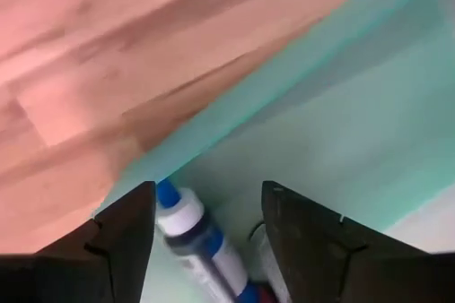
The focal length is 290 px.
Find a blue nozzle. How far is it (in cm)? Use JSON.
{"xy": [168, 194], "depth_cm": 17.3}
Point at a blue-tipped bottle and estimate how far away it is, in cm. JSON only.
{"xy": [204, 250], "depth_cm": 17.5}
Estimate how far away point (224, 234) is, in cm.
21.2
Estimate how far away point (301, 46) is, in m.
0.179
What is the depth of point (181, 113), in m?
0.181
